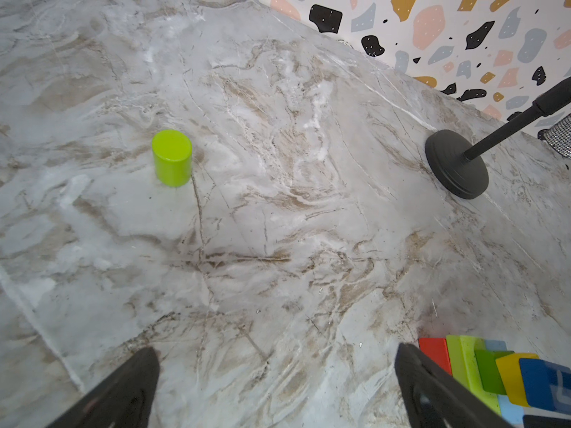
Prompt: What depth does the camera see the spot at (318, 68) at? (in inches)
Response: 14.7 in

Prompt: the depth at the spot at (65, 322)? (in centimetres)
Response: 15.5 cm

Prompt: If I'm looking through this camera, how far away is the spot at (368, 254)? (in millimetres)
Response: 270 mm

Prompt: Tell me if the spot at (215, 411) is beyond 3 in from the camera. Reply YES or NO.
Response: YES

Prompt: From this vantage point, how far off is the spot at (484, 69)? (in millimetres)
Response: 489 mm

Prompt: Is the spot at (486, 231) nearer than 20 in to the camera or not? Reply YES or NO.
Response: YES

